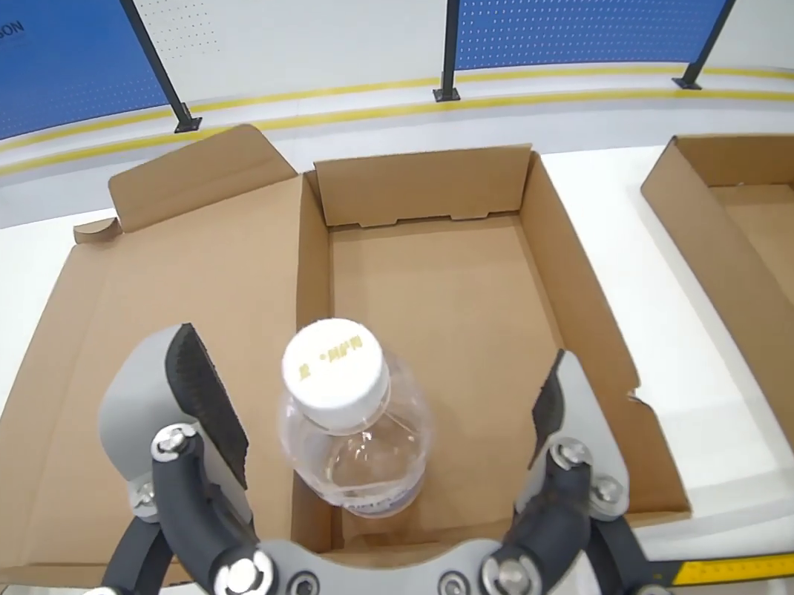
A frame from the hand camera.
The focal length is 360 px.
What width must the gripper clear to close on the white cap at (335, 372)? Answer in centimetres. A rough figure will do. 3 centimetres.
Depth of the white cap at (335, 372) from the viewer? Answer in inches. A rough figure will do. 4 inches.
